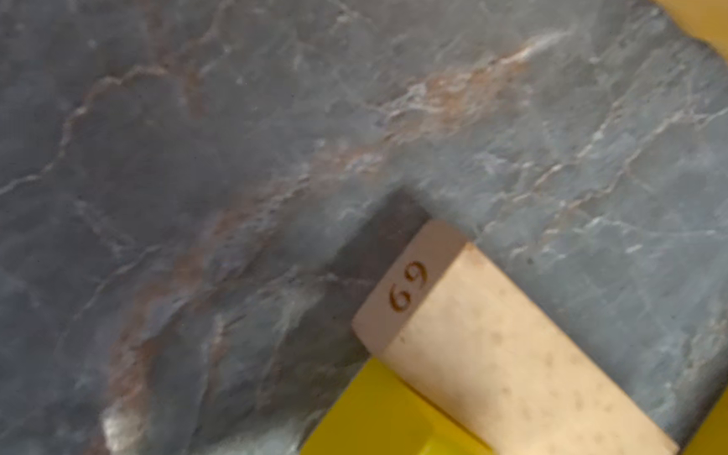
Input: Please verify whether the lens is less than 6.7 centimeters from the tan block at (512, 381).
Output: No
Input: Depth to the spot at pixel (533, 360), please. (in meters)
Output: Roughly 0.109 meters
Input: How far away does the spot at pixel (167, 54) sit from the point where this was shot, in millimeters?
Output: Roughly 84 millimeters
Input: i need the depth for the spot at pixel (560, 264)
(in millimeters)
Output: Roughly 126 millimeters
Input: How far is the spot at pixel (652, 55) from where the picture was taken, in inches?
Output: Roughly 4.7 inches
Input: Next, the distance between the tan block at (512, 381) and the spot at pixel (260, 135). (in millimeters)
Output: Roughly 62 millimeters
